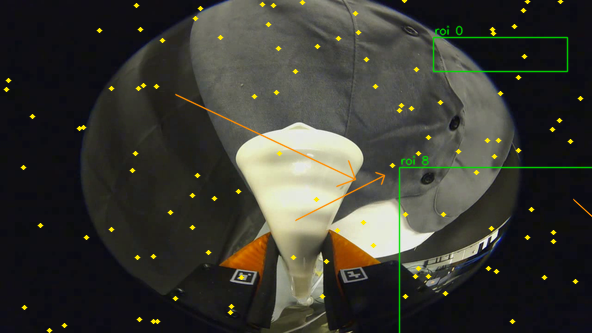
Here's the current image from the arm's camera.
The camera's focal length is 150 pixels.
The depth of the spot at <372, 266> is six centimetres.
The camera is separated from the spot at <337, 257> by eight centimetres.
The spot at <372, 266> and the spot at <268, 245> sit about eight centimetres from each other.
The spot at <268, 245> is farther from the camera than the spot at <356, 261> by three centimetres.
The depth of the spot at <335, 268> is seven centimetres.
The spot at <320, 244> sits eleven centimetres from the camera.
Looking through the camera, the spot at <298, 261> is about ten centimetres away.
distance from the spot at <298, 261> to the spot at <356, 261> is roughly five centimetres
